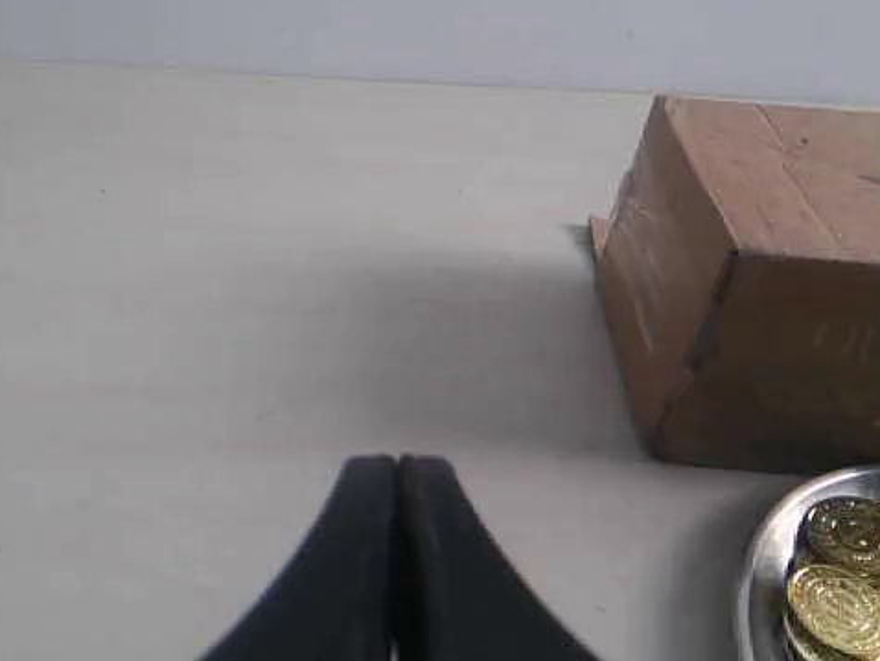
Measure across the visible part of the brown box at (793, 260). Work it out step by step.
Real size ≈ 16.1 cm
Opposite edges: (793, 109), (793, 468)
Size in the image = 468 - 109 = 359 px
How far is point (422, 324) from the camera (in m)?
0.44
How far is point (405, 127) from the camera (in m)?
0.61
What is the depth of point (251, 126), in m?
0.60
